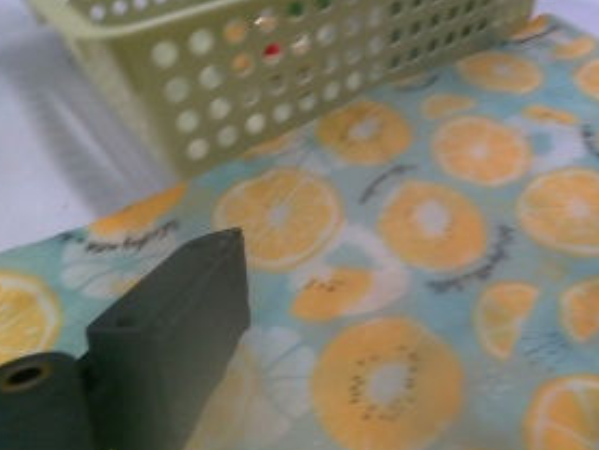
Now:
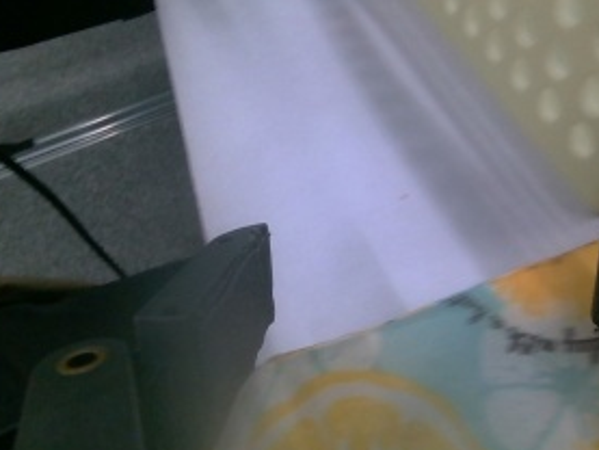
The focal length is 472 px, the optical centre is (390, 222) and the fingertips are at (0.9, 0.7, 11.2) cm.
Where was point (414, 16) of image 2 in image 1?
[98, 101]
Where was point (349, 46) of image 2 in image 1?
[45, 126]
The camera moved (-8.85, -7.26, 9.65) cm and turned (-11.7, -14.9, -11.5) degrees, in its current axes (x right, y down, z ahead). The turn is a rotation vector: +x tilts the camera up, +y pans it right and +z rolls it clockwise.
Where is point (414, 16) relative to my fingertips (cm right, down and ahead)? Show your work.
Match in image 1: (98, 101)
Lens distortion: small
Without the rotation = (98, 101) rotated by (11.7, 14.9, 11.5) degrees = (267, -32)
Disparity in x = 267 - 414 = -147 px
Pixels from centre = 267 - 390 = -123 px
Depth = (focal length * move right - pixels from centre * move ahead) / disparity = (472 * (-8.85) - (-123) * 9.65) / (-147) = (-4177.2 - (-1186.95)) / (-147) = -2990.25 / (-147) = 20.3 cm
Right of the camera = (x - centre x) * depth / focal length = (414 - 390) * 20.3 / 472 = 1.0 cm
Down from the camera = (y - centre y) * depth / focal length = (16 - 222) * 20.3 / 472 = -8.9 cm
From the fingertips = (right, down, depth) - fingertips = (1.0, -8.9, 20.3) - (0.9, 0.7, 11.2) = (0.1, -9.6, 9.1) cm
Is that point where the fingertips would close? no
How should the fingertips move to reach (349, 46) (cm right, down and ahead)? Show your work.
Match in image 1: (45, 126)
Lens distortion: small
Without the rotation = (45, 126) rotated by (11.7, 14.9, 11.5) degrees = (221, -12)
Disparity in x = 221 - 349 = -128 px
Pixels from centre = 221 - 390 = -169 px
Depth = (focal length * move right - pixels from centre * move ahead) / disparity = (472 * (-8.85) - (-169) * 9.65) / (-128) = (-4177.2 - (-1630.85)) / (-128) = -2546.35 / (-128) = 19.9 cm
Right of the camera = (x - centre x) * depth / focal length = (349 - 390) * 19.9 / 472 = -1.7 cm
Down from the camera = (y - centre y) * depth / focal length = (46 - 222) * 19.9 / 472 = -7.4 cm
From the fingertips = (right, down, depth) - fingertips = (-1.7, -7.4, 19.9) - (0.9, 0.7, 11.2) = (-2.6, -8.1, 8.7) cm
Is that point where the fingertips would close? no
